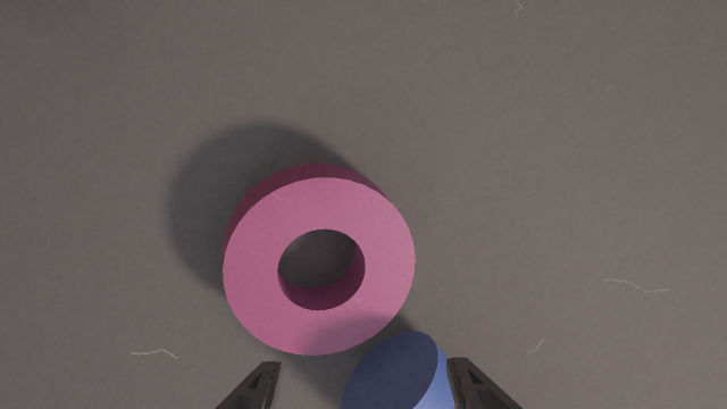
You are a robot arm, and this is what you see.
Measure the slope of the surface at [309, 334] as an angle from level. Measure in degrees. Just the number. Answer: 0
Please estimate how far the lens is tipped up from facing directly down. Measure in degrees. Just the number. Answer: 22
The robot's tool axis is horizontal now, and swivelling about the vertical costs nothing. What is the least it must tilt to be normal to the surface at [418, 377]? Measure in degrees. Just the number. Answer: 0
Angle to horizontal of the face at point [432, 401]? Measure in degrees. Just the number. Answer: 27
